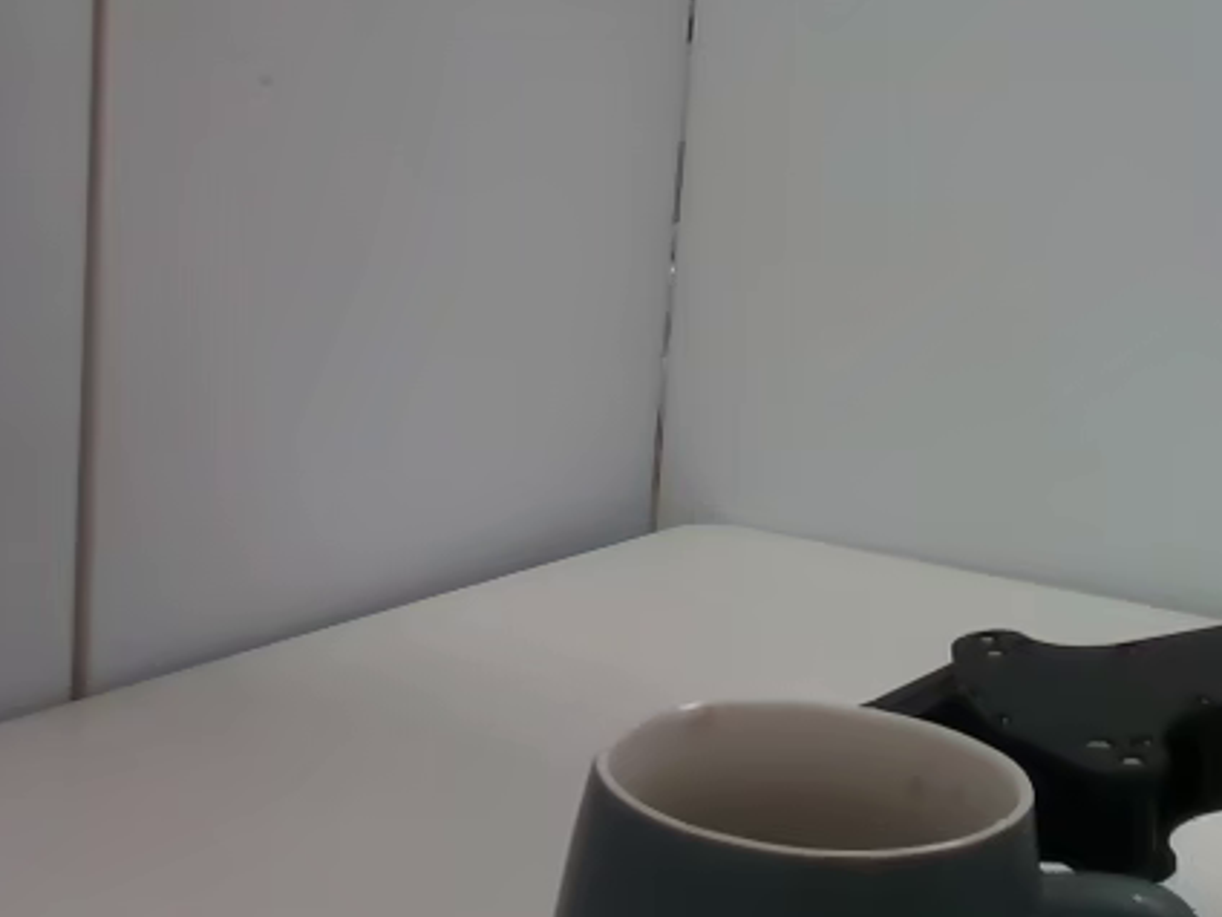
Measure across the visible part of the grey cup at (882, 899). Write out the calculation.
Real size ≈ 10.8 cm
Edges: (560, 899), (1177, 899)
Size in the image = 1177 - 560 = 617 px
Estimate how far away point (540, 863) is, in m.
0.493
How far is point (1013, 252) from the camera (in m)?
0.877
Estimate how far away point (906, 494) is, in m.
0.921
